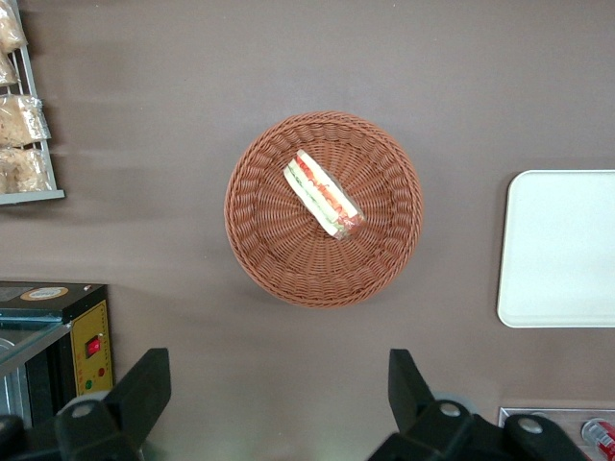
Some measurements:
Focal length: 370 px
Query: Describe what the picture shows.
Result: Seen from above, a grey surface holds a woven basket with a wrapped sandwich in it, a white tray, a rack of packaged food and a black and yellow machine, with black gripper fingers at the bottom edge.
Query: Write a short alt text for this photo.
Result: A wrapped sandwich lies in a round woven basket on a grey surface, with a white tray to the right and packaged food and a black and yellow machine to the left.
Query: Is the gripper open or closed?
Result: The gripper is open, with its black fingers spread apart.
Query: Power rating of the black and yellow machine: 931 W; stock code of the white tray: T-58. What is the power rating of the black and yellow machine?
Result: 931 W
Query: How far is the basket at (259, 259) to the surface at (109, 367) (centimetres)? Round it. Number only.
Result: 33
